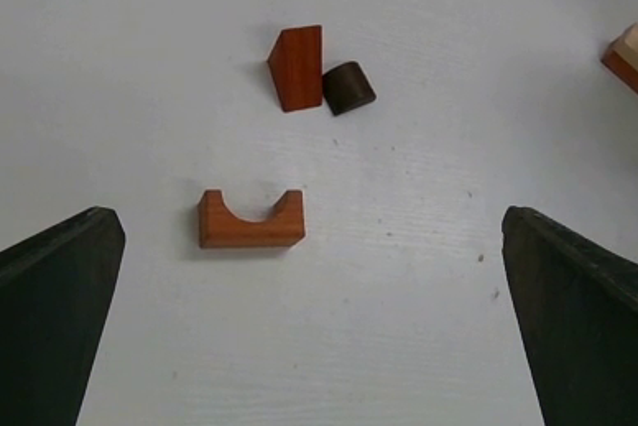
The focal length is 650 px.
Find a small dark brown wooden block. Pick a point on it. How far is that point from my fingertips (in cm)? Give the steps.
Where the fingertips would meet: at (308, 219), depth ≈ 14.9 cm
Small dark brown wooden block: at (349, 91), depth ≈ 44.1 cm
Ahead = object depth − fingertip depth = 44.1 − 14.9 = 29.2 cm
Right of the fingertips ≈ 1.6 cm
Down from the fingertips ≈ -5.6 cm
Distance = √(ahead² + right² + down²) = √(29.2² + 1.6² + (-5.6)²) = 29.8 cm
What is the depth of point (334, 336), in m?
0.395
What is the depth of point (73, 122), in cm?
38.7
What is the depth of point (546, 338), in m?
0.122
